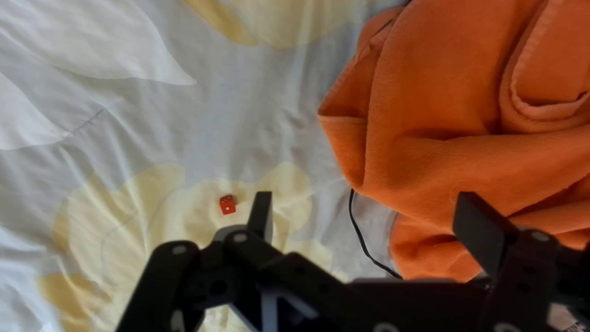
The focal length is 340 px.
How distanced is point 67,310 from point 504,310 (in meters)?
0.50

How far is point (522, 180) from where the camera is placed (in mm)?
348

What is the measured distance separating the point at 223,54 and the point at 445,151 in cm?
24.2

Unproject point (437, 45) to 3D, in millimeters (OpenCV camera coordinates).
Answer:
(138, -120, 333)

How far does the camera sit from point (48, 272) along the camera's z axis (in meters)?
0.40

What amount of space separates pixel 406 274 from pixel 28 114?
470 millimetres

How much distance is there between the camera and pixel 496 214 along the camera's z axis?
131 millimetres

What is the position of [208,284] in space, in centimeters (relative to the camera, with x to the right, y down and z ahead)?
(-2.9, 3.9, 11.2)

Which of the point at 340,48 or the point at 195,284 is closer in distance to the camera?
the point at 195,284

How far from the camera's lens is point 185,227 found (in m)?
0.41

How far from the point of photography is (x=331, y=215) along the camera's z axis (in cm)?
43.1

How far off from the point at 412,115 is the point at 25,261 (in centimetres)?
46.1

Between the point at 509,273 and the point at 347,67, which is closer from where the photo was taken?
the point at 509,273

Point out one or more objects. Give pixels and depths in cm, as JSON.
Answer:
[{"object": "small red cube-shaped die", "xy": [228, 204], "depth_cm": 39.9}, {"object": "crumpled orange cloth", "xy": [437, 166], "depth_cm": 32.9}]

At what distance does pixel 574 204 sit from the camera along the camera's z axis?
0.38 meters

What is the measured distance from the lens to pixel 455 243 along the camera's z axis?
42.1cm

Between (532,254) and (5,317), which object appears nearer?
(532,254)

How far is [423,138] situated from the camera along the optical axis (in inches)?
13.84
